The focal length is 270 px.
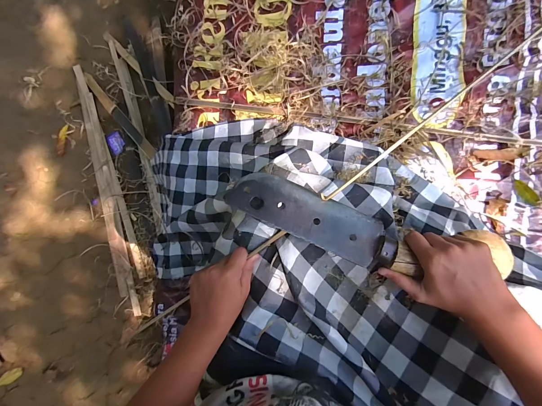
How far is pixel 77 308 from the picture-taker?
43.55 inches

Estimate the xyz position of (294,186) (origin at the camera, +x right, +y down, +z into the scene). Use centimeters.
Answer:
(3.3, -2.3, 38.0)

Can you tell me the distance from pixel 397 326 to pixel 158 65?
108.3cm

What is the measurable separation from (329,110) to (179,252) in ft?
1.45

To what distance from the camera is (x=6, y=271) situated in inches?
47.04

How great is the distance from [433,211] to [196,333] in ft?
1.40

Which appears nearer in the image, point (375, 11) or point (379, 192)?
point (379, 192)

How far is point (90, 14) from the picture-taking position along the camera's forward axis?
1.05 meters

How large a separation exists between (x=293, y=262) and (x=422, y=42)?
1.710 ft

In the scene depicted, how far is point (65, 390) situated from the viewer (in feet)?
3.68

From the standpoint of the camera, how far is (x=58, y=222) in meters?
1.11

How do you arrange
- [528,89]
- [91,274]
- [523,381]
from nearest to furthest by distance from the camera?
1. [523,381]
2. [528,89]
3. [91,274]

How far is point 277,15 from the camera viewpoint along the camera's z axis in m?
0.58

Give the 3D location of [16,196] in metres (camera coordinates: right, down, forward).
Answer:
(-1.060, -0.025, 1.113)

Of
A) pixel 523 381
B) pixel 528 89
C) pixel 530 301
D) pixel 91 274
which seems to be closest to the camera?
pixel 523 381

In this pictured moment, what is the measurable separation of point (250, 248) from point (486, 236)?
1.047 feet

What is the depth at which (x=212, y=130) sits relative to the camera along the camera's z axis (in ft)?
1.93

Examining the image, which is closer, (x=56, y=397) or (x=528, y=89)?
(x=528, y=89)

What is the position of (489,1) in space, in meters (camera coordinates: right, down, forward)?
(0.436, -0.404, 0.535)

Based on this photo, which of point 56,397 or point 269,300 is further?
point 56,397

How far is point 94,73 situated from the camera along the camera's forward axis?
40.82 inches

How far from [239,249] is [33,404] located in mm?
1494

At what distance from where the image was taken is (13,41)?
107.9 cm
